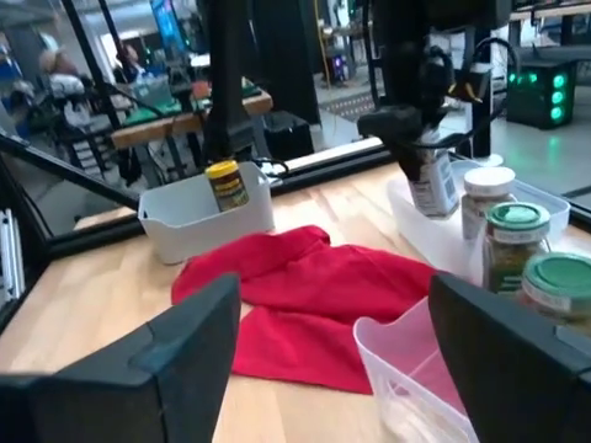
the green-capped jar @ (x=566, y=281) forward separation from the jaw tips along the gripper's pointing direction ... 10 cm.
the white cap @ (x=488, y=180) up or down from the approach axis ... Down.
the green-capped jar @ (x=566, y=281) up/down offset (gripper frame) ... Down by 6 cm.
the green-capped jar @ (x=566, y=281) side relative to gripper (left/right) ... Right.
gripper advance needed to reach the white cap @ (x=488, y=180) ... 27 cm.
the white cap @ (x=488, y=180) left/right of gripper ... Right.
